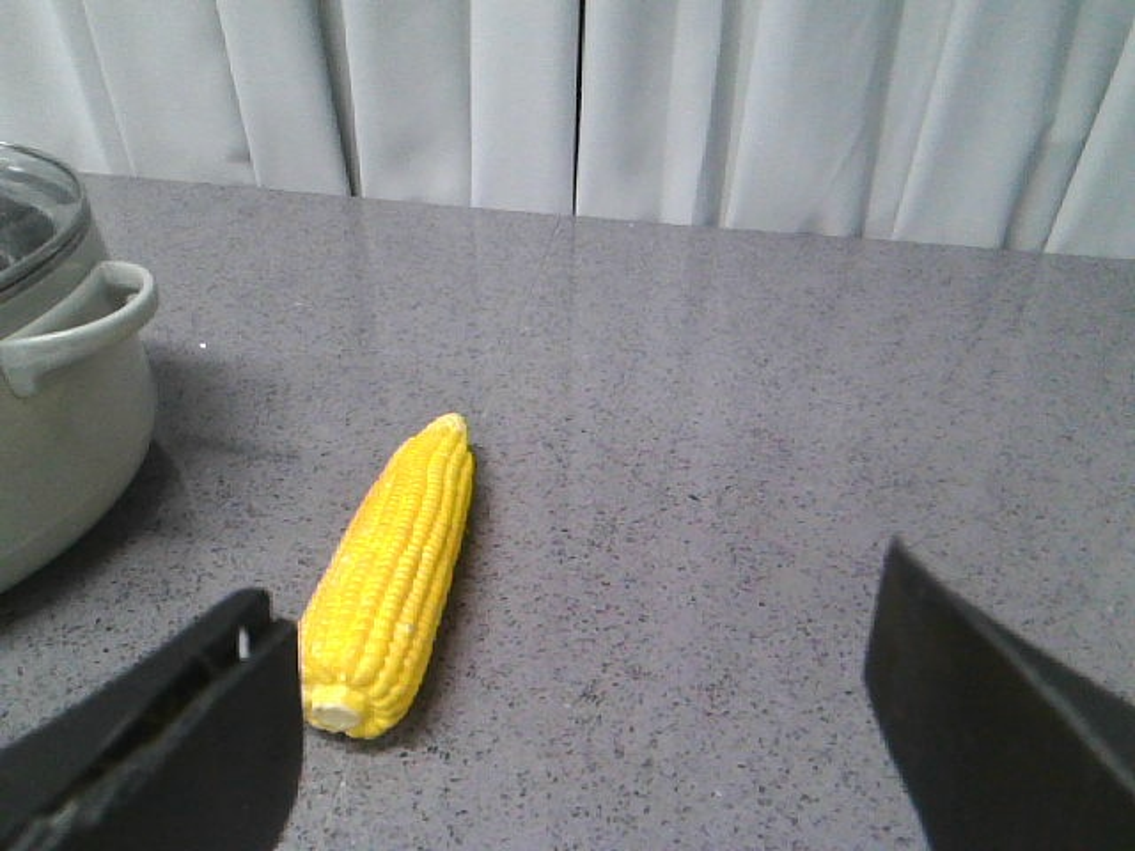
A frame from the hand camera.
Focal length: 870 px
What is the 3D position of the corn relative to the camera, given as x, y, z in cm with axes x forward, y right, z down?
Answer:
(31.8, -7.1, 8.0)
